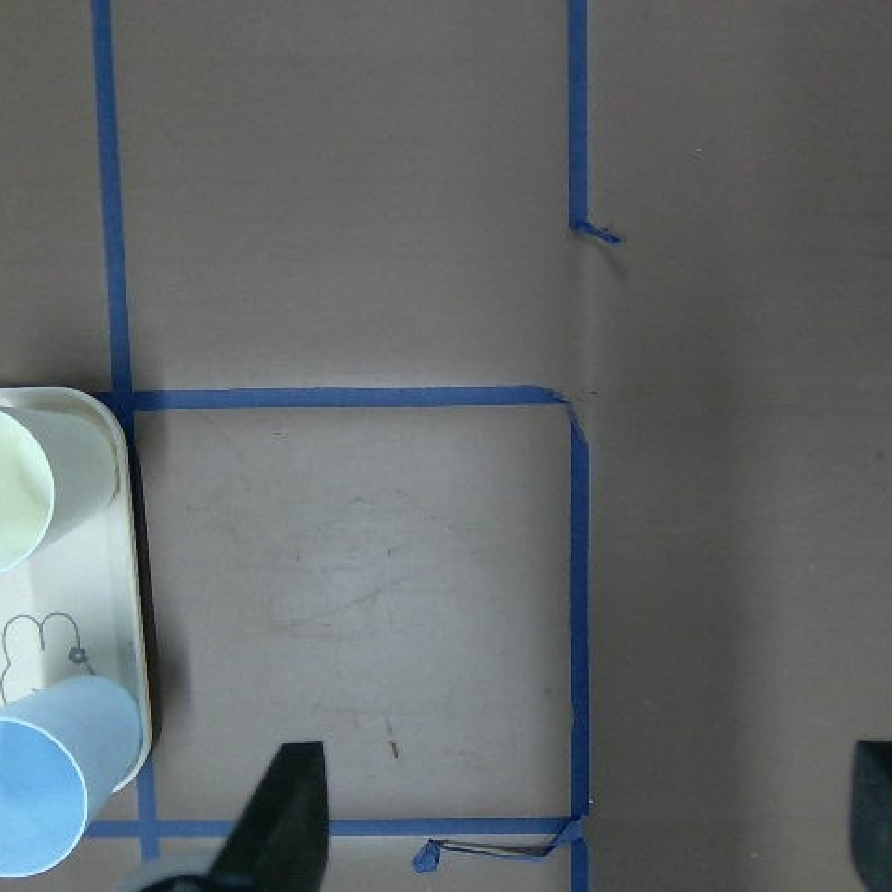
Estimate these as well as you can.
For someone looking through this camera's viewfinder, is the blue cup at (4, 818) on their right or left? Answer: left
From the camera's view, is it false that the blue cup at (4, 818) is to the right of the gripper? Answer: yes
